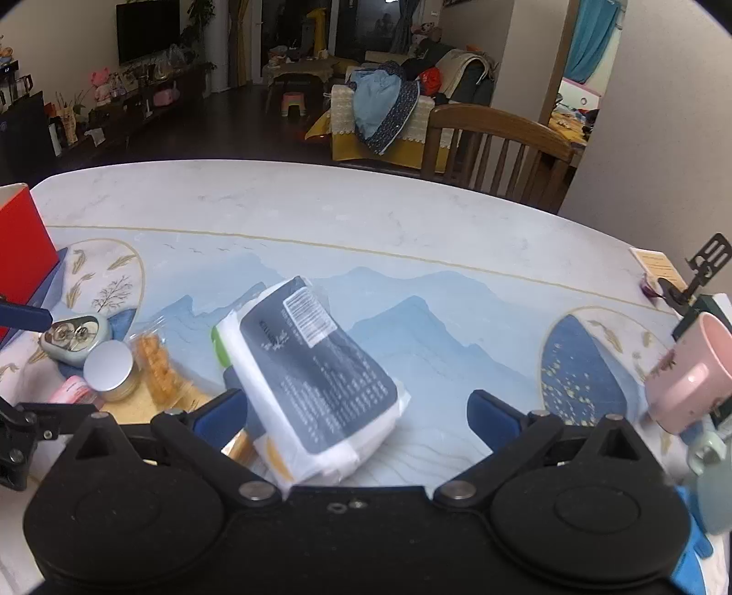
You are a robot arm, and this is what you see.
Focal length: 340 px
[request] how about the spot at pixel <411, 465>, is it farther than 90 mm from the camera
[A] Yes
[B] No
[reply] A
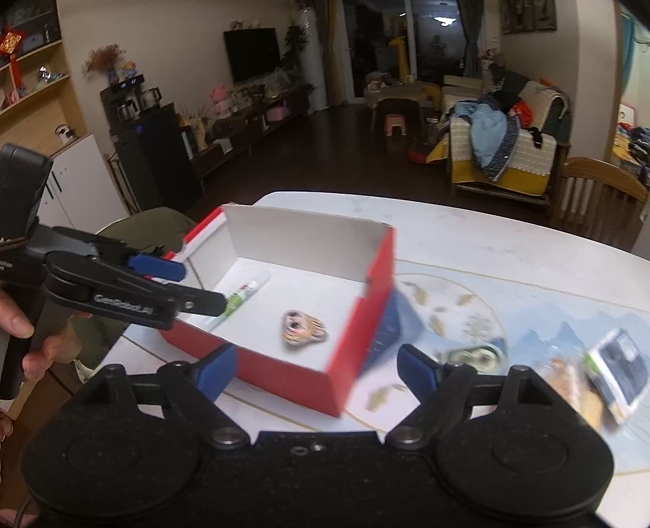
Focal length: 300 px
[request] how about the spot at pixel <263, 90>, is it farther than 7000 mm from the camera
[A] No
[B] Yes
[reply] A
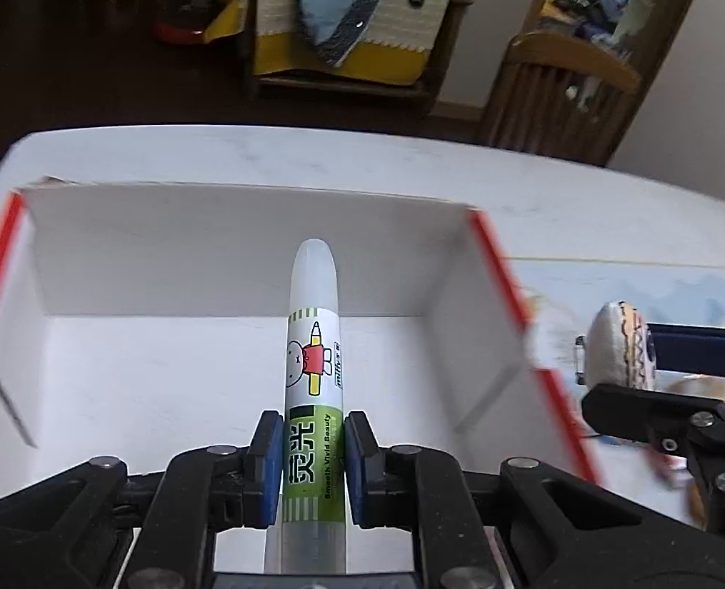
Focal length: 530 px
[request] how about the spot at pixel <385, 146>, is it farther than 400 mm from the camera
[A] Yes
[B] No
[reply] A
